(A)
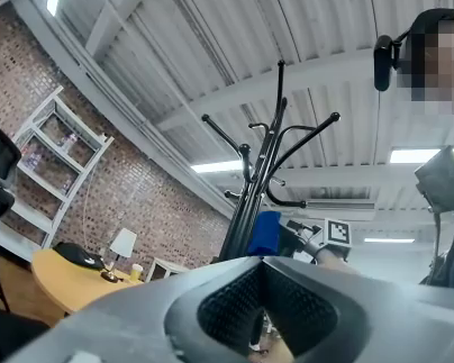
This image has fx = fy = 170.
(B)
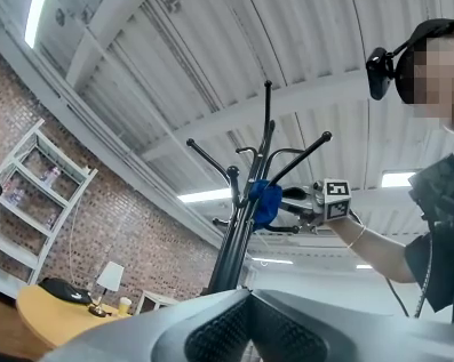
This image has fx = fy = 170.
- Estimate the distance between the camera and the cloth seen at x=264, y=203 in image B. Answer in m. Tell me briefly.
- 0.39 m from the camera.
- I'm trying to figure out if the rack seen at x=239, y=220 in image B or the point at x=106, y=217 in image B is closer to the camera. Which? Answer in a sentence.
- The rack seen at x=239, y=220 in image B is closer.
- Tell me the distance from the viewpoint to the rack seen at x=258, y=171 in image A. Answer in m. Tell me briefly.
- Estimated at 0.40 m.
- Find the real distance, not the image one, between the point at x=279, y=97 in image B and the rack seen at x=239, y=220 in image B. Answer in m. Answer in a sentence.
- My estimate is 1.51 m.
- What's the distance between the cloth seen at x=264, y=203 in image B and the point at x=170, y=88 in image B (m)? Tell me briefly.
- Roughly 2.15 m.
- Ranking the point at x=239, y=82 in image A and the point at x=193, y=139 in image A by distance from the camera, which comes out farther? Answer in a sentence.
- The point at x=193, y=139 in image A is the farther one.
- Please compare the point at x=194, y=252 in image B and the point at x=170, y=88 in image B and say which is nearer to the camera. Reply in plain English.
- The point at x=170, y=88 in image B, by the look of it.
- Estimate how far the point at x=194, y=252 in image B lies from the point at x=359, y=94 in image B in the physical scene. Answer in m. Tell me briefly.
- 4.32 m
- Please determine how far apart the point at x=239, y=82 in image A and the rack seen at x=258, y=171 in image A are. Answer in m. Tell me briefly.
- Estimated: 1.82 m.
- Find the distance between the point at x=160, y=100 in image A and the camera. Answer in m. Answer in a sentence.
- The camera is 2.66 m from the point at x=160, y=100 in image A.
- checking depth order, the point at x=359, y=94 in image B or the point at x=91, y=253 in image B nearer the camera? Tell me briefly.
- The point at x=359, y=94 in image B.
